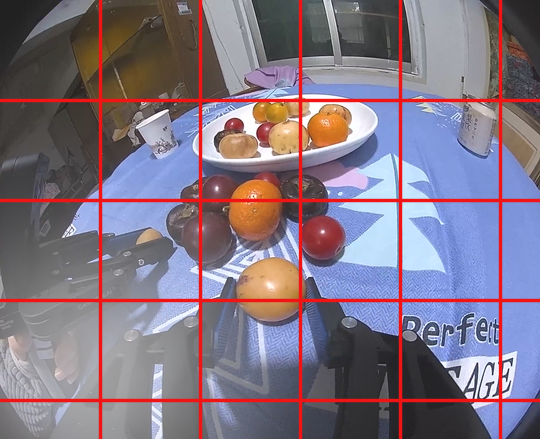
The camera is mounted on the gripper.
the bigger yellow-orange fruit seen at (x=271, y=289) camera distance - 10.4 cm
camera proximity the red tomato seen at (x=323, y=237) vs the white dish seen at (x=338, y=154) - the red tomato
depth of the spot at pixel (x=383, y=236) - 14.3 cm
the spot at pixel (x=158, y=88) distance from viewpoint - 125.1 cm
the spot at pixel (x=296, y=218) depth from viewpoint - 17.5 cm
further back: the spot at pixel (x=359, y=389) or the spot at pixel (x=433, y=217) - the spot at pixel (x=433, y=217)
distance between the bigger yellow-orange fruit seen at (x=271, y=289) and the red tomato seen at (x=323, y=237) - 4.7 cm
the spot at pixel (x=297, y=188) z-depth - 16.5 cm
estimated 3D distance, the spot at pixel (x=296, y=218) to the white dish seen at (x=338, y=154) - 7.9 cm
